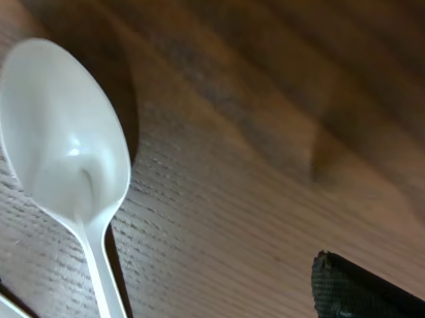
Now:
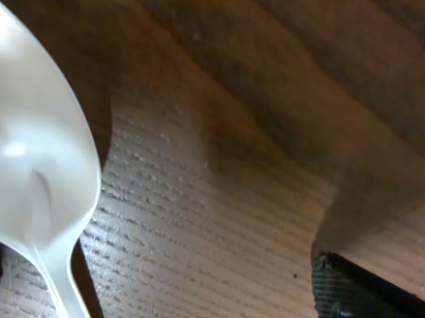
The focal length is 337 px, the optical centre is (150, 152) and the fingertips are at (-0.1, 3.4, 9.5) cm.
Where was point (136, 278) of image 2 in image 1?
[152, 255]
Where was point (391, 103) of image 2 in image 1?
[343, 126]
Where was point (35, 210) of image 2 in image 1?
[81, 196]
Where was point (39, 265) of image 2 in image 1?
[82, 239]
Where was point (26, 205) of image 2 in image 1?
[74, 193]
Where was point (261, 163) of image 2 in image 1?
[248, 168]
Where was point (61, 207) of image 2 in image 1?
[100, 194]
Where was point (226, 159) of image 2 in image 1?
[222, 164]
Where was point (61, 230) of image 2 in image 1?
[99, 212]
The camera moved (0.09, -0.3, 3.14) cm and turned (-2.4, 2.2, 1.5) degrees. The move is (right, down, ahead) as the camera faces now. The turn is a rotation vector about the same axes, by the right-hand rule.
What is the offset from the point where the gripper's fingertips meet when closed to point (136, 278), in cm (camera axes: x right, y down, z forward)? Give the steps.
In image 1: (152, 255)
Lens distortion: small
Corrected for the turn = (152, 255) rotated by (2.4, -2.2, -1.5) degrees = (142, 240)
Parallax in y = 240 − 278 = -38 px
Pixels from centre = 240 − 152 = 88 px
Depth = (focal length × move down − pixels from centre × move ahead) / parallax = (337 × (-0.3) − 88 × 3.14) / (-38) = (-101.1 − 276.32) / (-38) = -377.42 / (-38) = 9.9 cm
Right of the camera = (x − centre x) × depth / focal length = (136 − 150) × 9.9 / 337 = -0.4 cm
Down from the camera = (y − centre y) × depth / focal length = (278 − 152) × 9.9 / 337 = 3.7 cm
Offset = (right, down, depth) − fingertips = (-0.4, 3.7, 9.9) − (-0.1, 3.4, 9.5) = (-0.3, 0.3, 0.4) cm
Is that point where the fingertips would close? yes
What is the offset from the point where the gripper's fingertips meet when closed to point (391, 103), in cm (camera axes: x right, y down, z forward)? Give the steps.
In image 1: (343, 126)
Lens distortion: small
Corrected for the turn = (343, 126) rotated by (2.4, -2.2, -1.5) degrees = (326, 108)
Parallax in x = 326 − 391 = -65 px
Pixels from centre = 326 − 150 = 176 px
Depth = (focal length × move right − pixels from centre × move ahead) / parallax = (337 × 0.09 − 176 × 3.14) / (-65) = (30.33 − 552.64) / (-65) = -522.31 / (-65) = 8.0 cm
Right of the camera = (x − centre x) × depth / focal length = (391 − 150) × 8.0 / 337 = 5.7 cm
Down from the camera = (y − centre y) × depth / focal length = (103 − 152) × 8.0 / 337 = -1.2 cm
Offset = (right, down, depth) − fingertips = (5.7, -1.2, 8.0) − (-0.1, 3.4, 9.5) = (5.8, -4.6, -1.5) cm
Is that point where the fingertips would close? no
